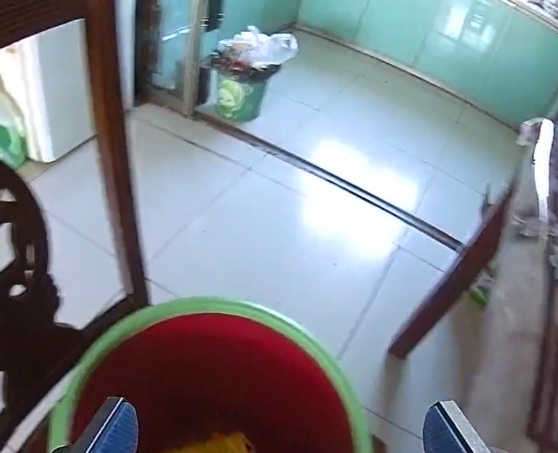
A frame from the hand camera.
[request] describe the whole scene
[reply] A red container with a green rim sits in the foreground, between dark wooden furniture on the left and a table on the right. Behind it is a shiny pale tiled floor with a dark track running across it. Past the track there's a green bin with plastic bags on top, near a green tiled wall.
[request] distance from the point at column 463, row 374 to the small green bin seen at column 240, row 90? Measure in m.
[reply] Approximately 1.31 m.
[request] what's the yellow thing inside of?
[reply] It's inside the red container with the green rim.
[request] Please tell me the depth of the small green bin seen at column 240, row 90 as seen from the camera. Measure in m.
[reply] Estimated at 1.68 m.
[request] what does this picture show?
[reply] A tilted indoor view over a red and green container, with wooden furniture, a glossy tiled floor and a green bin farther back.
[request] From where this photo was taken, how far away is the point at column 76, row 208? Measure in m.
[reply] 1.31 m.
[request] What is the distance between the camera and the point at column 329, row 174? Measure in m.
[reply] 1.65 m.
